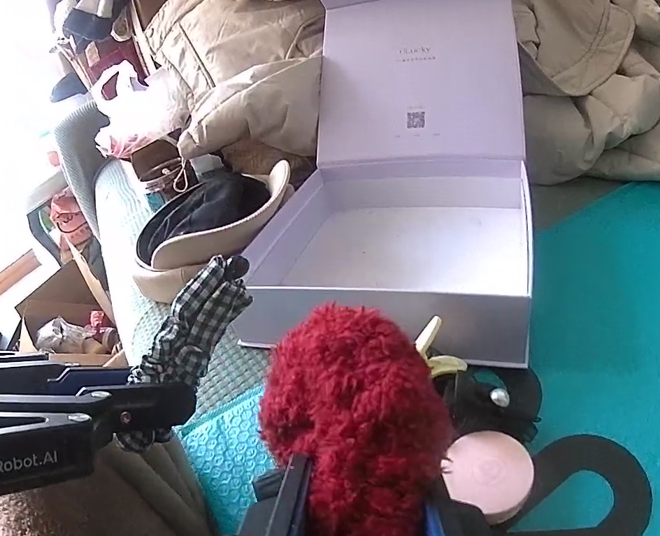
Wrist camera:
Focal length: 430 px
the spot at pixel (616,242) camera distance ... 346 millimetres
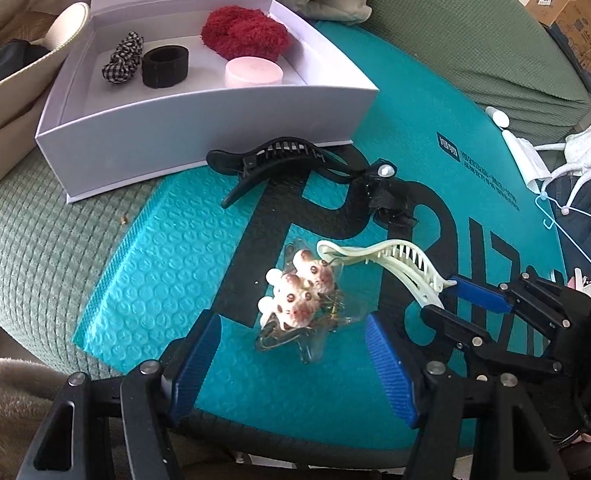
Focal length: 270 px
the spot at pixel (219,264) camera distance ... 163 millimetres
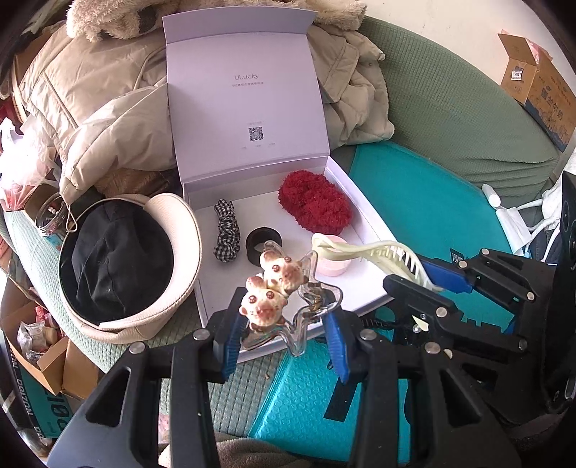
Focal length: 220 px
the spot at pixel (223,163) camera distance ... 316 millimetres
